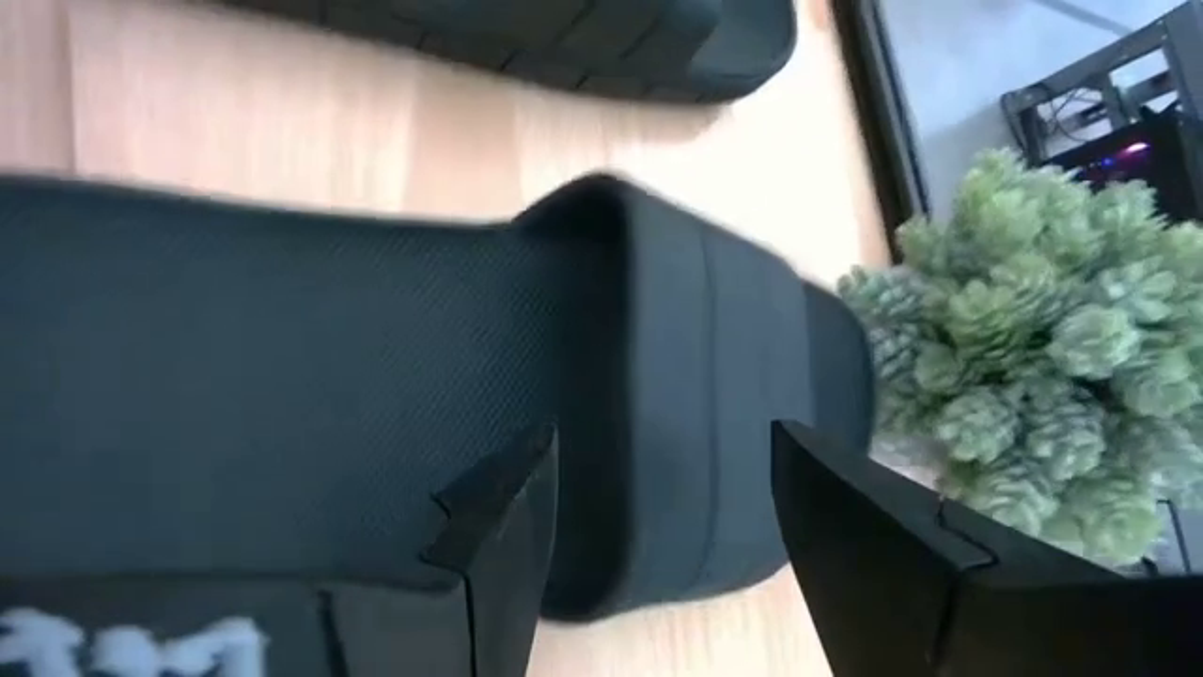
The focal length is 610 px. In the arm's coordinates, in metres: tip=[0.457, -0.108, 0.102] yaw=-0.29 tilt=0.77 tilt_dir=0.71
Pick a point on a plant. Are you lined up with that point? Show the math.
Plant: at (1034, 313)
Going straight down, the gripper lands at: (628, 451)
Error right in the image: about 0.138 m
Error up in the image: about 0.045 m
Image right, in the arm's axes = (cos(yaw), sin(yaw)) = (cos(-0.29), sin(-0.29)) = (0.958, -0.286)
Image up, in the arm's axes = (-sin(yaw), cos(yaw)) = (0.286, 0.958)
Move = error right * image right + error up * image up = 0.138 * (0.958, -0.286) + 0.045 * (0.286, 0.958) = (0.145, 0.004) m
Goal = tip + move = (0.457, -0.108) + (0.145, 0.004) = (0.602, -0.104) m
Distance to move = sqrt(0.145^2 + 0.004^2) = 0.145 m
Lined up (within 0.02 m)? 0.145 >= 0.02, so no
